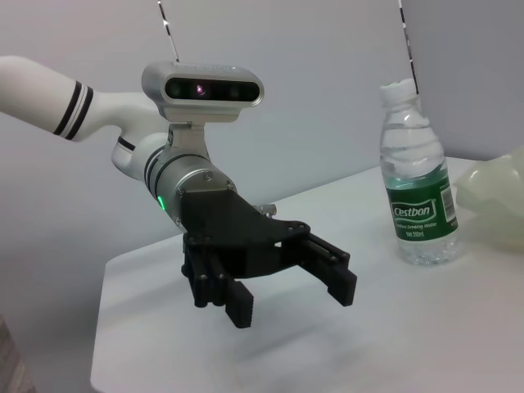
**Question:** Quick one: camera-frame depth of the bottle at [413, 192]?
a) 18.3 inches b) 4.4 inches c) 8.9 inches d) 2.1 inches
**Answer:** a)

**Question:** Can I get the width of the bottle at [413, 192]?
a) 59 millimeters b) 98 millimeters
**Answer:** a)

